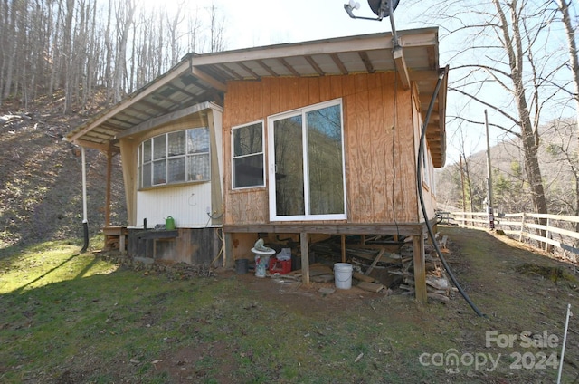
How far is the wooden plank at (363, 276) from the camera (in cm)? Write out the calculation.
Edges: (352, 274), (374, 281)
Real span ≈ 37.6 cm
Span in the image = √((374 - 352)² + (281 - 274)²) = 23 px
Focal length ≈ 290 px
Depth = focal length × real span / span in the image = 290 × 37.6 / 23 = 474.1 cm
